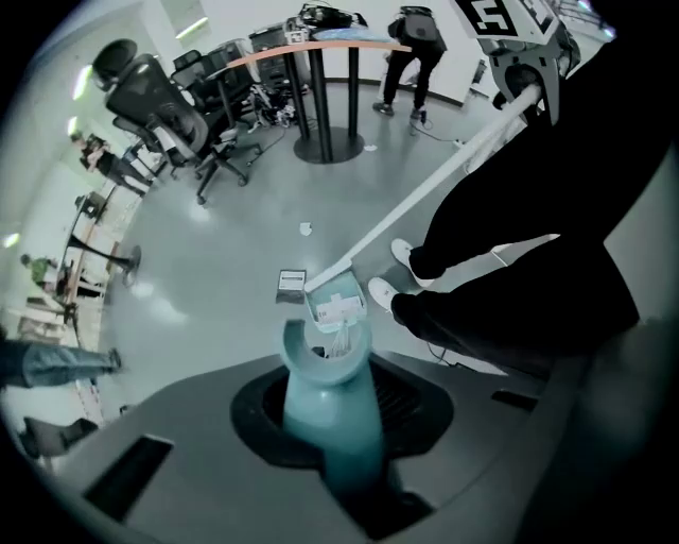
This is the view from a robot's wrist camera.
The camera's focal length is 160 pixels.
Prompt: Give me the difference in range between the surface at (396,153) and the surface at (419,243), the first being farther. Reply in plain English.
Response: Approximately 238 mm.

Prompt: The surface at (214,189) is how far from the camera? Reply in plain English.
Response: 1056 mm or so.

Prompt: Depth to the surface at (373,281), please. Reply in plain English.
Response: The camera is 769 mm from the surface at (373,281).

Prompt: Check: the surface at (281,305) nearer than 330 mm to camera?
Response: No.

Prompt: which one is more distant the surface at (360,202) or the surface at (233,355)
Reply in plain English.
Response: The farther one is the surface at (360,202).

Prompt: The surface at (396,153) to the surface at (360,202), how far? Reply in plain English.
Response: Looks like 629 mm.

